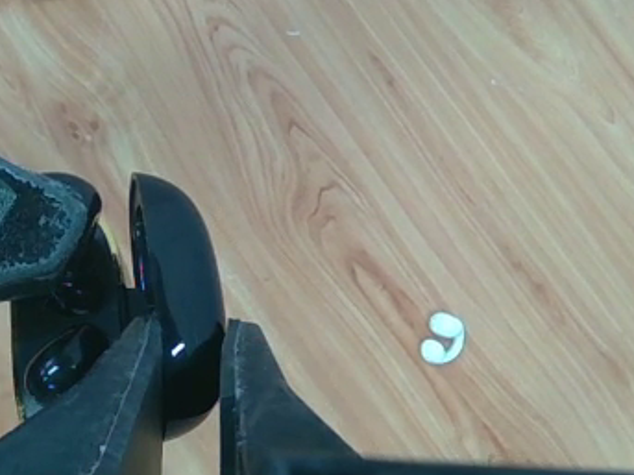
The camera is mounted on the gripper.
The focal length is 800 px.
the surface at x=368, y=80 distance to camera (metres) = 0.471
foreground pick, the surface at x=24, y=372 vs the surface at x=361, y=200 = surface at x=24, y=372
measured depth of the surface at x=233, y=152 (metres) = 0.434
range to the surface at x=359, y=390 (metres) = 0.422
